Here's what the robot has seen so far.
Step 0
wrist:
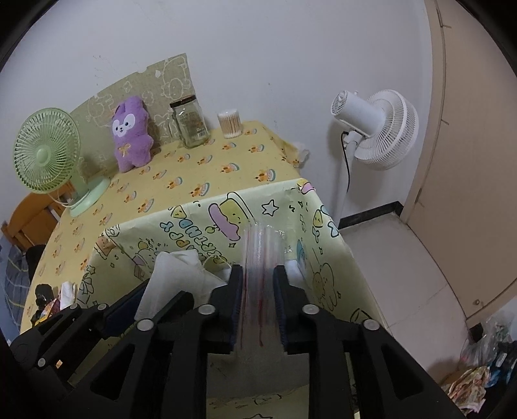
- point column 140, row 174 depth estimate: 46 cm
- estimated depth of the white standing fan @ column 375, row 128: 48 cm
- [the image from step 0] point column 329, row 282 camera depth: 11 cm
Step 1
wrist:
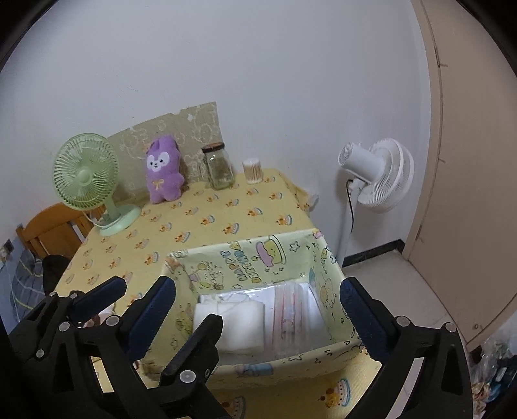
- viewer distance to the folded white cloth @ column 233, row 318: 22 cm
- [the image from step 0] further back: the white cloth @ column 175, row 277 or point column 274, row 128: point column 274, row 128
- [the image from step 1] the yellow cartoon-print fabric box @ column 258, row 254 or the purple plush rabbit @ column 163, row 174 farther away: the purple plush rabbit
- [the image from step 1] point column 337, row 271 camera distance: 18 cm
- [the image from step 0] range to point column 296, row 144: 69 cm
